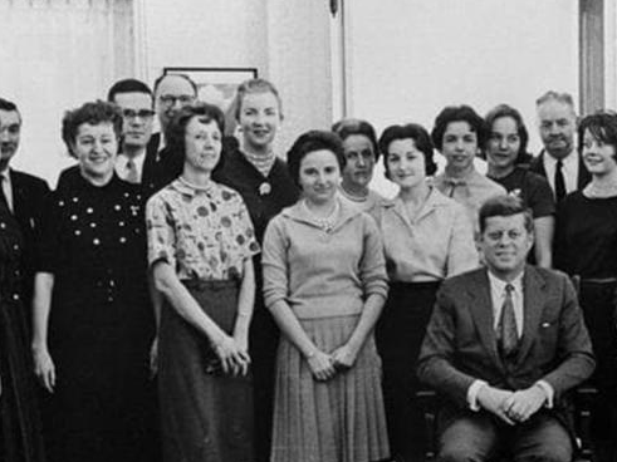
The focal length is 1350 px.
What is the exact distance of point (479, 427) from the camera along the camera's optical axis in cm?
433

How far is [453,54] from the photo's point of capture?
534 centimetres

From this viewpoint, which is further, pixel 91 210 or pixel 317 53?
pixel 317 53

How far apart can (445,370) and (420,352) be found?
0.29 metres

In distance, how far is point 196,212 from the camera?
15.2ft

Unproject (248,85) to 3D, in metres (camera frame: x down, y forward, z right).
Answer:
(-0.52, 4.85, -0.21)

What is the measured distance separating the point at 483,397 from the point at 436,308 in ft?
1.21

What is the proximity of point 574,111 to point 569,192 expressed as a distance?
349 mm

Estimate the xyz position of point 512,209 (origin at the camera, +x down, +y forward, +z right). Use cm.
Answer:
(-7, 441, 67)

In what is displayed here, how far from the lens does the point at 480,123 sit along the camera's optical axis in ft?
16.5

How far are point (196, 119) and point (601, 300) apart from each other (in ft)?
5.25

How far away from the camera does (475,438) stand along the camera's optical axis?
168 inches

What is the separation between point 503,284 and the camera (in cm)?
449

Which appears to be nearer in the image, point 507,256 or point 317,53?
point 507,256

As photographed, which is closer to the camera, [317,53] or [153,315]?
[153,315]

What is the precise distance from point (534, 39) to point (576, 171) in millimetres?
562

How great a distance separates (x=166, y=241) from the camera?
180 inches

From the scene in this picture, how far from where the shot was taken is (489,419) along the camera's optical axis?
14.3 ft

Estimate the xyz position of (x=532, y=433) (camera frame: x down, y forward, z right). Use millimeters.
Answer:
(658, 4311, 725)

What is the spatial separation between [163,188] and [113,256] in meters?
0.30

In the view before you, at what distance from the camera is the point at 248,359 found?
465 centimetres
